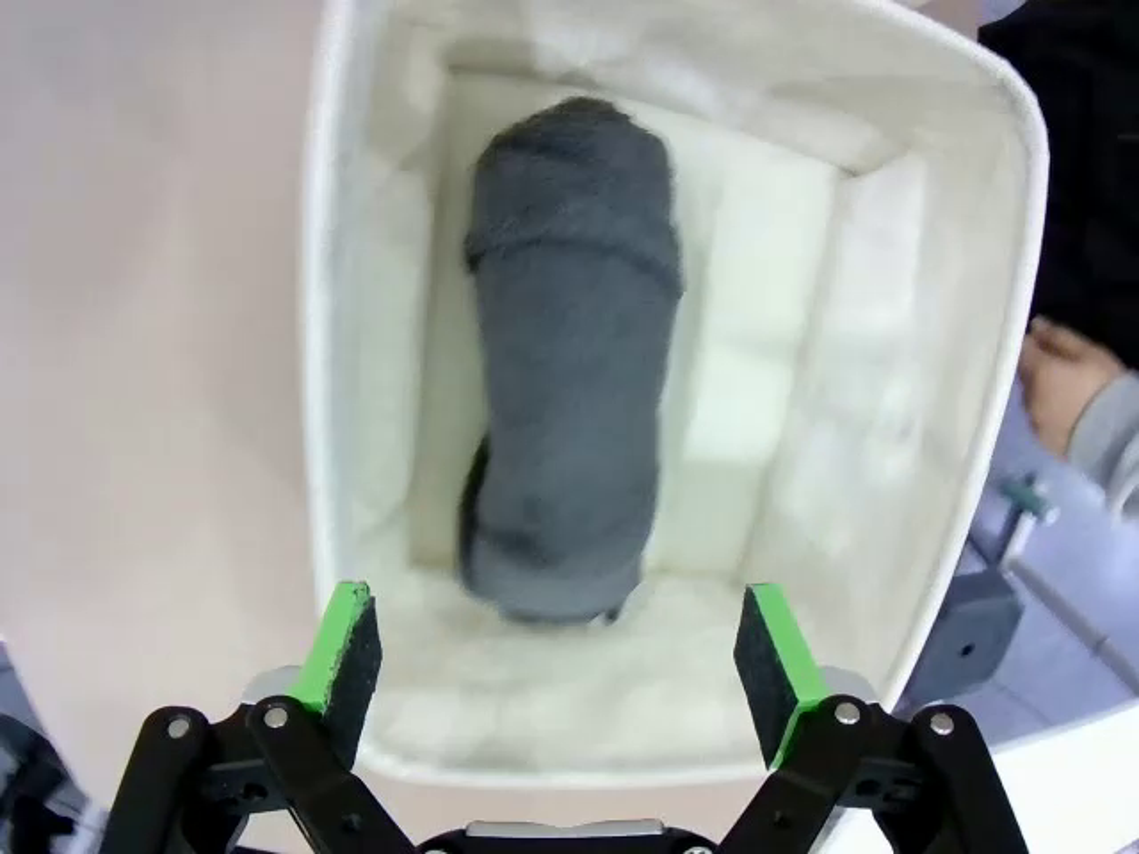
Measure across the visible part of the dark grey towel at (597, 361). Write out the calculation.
Real span ≈ 6.8 cm
Endpoints: (482, 359), (667, 363)
Apparent span = √((667 - 482)² + (363 - 359)²) = 185 px
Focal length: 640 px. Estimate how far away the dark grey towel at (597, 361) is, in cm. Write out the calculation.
Depth = focal length × real span / apparent span = 640 × 6.8 / 185 = 23.5 cm
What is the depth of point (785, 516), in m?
0.31
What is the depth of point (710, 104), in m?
0.24
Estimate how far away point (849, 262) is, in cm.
26.4
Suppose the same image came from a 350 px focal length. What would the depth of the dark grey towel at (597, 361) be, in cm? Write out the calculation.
Depth = focal length × real span / apparent span = 350 × 6.8 / 185 = 12.9 cm
